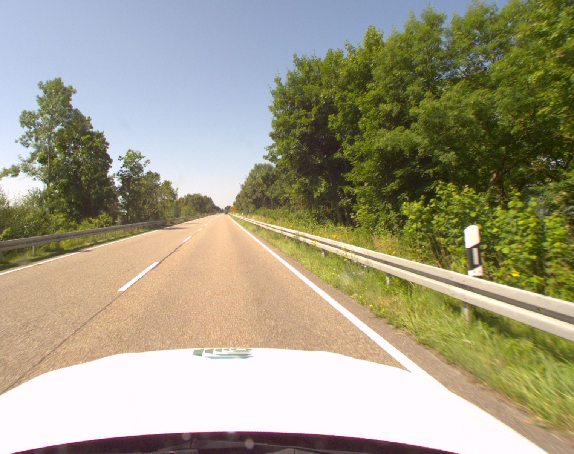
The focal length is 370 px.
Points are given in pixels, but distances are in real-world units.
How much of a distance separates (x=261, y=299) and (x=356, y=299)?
1574mm

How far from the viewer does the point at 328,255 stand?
1058 cm

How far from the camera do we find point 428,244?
28.9 feet

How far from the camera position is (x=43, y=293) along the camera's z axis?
20.9ft

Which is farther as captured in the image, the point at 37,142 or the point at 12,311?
the point at 37,142

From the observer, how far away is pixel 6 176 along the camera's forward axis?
97.4ft

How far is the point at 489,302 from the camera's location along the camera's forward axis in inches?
170

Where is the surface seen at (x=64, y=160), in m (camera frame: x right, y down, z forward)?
(-23.61, -6.94, 34.82)

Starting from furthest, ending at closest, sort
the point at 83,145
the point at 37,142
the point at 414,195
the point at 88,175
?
the point at 83,145 → the point at 88,175 → the point at 37,142 → the point at 414,195

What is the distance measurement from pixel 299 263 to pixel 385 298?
490 cm

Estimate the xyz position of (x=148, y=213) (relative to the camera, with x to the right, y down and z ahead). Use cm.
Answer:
(-2388, -229, 5943)

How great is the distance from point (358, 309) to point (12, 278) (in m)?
7.94

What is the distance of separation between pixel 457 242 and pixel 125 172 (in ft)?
149

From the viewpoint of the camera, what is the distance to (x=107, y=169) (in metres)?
43.3

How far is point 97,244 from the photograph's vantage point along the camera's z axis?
652 inches

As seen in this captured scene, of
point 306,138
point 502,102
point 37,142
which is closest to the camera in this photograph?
point 502,102

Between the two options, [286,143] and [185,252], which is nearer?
[185,252]

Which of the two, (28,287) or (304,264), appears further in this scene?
(304,264)

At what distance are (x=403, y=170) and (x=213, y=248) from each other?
840 cm

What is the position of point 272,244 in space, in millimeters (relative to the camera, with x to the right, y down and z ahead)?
(-765, 755, 16352)

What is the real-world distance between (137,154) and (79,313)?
1882 inches

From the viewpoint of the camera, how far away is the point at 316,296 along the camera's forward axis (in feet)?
21.9

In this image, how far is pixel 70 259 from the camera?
11.4 meters
